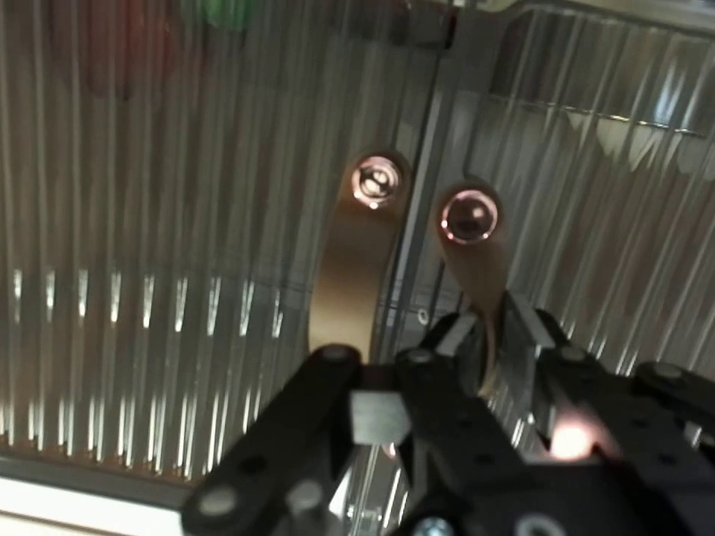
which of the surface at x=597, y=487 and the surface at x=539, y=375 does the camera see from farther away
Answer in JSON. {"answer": "surface at x=539, y=375"}
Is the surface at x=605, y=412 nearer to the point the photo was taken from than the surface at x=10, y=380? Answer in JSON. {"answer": true}
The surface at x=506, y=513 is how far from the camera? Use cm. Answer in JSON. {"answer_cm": 7.4}
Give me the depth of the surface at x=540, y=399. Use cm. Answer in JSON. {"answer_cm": 10.2}
